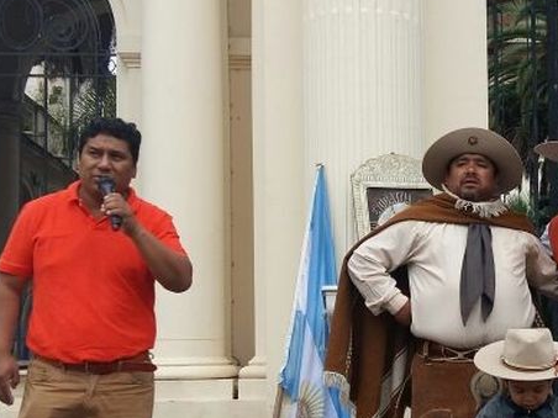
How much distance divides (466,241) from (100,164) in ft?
4.68

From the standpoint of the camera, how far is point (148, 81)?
8556mm

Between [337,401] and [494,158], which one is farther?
[337,401]

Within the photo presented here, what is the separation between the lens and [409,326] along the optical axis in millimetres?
4934

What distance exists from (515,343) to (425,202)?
3.52ft

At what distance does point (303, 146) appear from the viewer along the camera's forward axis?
7.48m

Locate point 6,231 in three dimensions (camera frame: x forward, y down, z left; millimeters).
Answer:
(9176, 168, 1923)

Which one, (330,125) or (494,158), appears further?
(330,125)

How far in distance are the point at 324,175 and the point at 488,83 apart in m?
1.66

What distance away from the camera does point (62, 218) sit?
14.8 ft

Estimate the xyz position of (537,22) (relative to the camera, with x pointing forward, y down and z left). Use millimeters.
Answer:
(8757, -1345, -1851)

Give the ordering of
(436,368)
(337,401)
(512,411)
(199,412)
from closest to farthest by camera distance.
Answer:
(512,411) < (436,368) < (337,401) < (199,412)

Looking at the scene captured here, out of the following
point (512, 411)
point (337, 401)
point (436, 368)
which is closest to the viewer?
point (512, 411)

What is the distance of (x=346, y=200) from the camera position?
6.95 meters

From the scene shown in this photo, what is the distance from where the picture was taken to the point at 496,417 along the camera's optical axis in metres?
4.02

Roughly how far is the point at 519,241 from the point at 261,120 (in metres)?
3.28

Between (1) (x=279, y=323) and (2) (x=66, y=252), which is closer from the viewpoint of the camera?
(2) (x=66, y=252)

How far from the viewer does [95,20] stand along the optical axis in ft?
30.5

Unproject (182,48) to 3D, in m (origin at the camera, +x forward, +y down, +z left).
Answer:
(8.50, -1.07, 0.63)

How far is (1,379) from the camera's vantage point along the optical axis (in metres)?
4.54

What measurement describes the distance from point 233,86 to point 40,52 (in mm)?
1423

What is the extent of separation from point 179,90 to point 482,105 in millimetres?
2094

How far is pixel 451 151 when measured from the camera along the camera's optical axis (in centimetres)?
491
